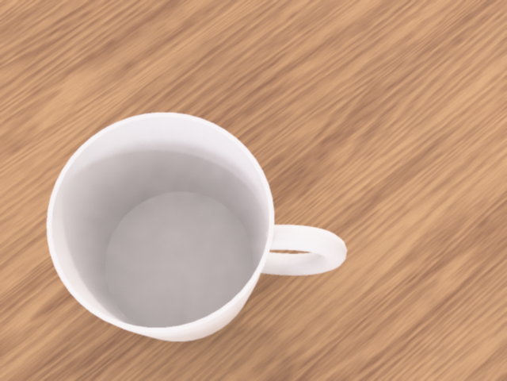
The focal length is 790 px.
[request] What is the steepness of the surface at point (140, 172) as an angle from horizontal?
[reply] 86°
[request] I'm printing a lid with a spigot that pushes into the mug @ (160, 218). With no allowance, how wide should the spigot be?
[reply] 8 cm
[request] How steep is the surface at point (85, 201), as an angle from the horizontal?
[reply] 86°
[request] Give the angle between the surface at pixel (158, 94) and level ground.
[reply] 0°
